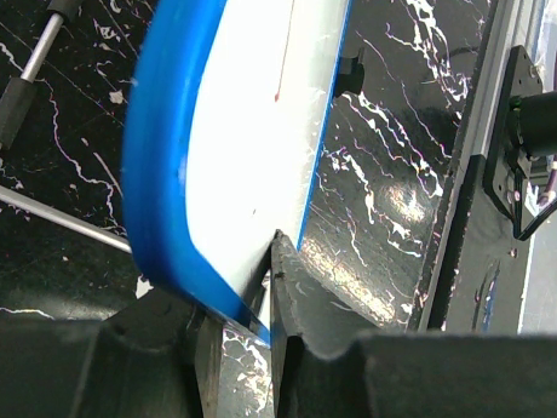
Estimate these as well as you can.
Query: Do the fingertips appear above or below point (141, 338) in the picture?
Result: above
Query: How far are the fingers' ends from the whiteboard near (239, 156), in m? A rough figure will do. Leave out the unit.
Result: 0.08
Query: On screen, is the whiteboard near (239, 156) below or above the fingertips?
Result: above
